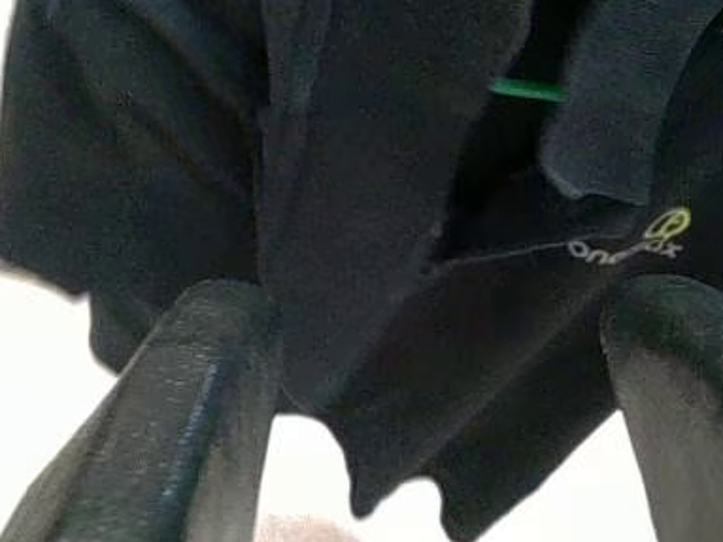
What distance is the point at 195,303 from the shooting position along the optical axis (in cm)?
8.8

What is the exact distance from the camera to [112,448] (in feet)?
0.205

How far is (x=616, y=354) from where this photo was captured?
0.331 feet

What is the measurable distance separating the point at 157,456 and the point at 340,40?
0.164 m

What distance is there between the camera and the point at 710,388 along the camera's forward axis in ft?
0.237

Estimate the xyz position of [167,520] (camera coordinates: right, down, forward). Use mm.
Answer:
(-14, 18, 57)

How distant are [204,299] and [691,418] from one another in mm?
54

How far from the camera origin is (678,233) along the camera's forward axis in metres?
0.346

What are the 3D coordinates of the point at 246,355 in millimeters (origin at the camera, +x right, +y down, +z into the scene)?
(-11, 8, 76)

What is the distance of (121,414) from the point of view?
0.218 ft

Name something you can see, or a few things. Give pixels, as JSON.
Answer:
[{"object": "small logo", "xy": [627, 246]}, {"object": "green bars", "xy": [552, 95]}]

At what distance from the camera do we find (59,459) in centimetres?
6.5

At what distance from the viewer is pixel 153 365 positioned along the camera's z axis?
2.83 inches
